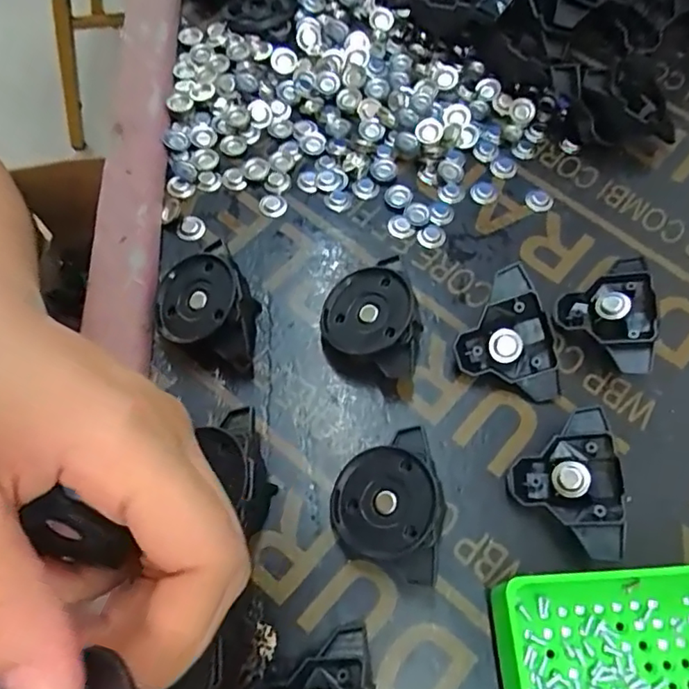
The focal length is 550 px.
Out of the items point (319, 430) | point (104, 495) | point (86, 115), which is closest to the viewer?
point (104, 495)

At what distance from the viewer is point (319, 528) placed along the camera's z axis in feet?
0.744

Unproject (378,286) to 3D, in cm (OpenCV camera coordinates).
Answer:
(1.5, -2.6, 25.0)

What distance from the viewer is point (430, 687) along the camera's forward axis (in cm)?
20.0

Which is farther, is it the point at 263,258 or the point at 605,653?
the point at 263,258

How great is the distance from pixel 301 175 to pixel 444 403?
14.8 centimetres

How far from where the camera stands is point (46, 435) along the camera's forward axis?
0.127 meters

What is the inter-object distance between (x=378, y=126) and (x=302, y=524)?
0.214 meters

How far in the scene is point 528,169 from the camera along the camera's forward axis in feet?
0.995

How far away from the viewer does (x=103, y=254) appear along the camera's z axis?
279 millimetres

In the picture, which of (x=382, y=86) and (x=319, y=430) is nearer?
(x=319, y=430)

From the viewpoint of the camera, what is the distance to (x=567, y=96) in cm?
30.6

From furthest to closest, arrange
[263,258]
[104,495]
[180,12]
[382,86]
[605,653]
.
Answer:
[180,12], [382,86], [263,258], [605,653], [104,495]

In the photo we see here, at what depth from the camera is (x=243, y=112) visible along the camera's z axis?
31.5cm

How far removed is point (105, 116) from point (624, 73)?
1120mm

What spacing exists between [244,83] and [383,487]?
0.777 feet

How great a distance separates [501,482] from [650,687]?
89 mm

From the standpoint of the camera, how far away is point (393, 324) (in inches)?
9.35

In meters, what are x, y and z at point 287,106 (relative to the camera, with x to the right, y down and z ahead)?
(-0.032, -0.132, 0.318)

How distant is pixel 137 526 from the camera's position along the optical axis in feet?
0.422

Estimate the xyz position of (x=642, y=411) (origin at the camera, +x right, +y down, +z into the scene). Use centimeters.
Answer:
(13.6, 3.1, 24.4)

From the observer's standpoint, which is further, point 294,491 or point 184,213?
point 184,213

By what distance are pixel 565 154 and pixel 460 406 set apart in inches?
6.33
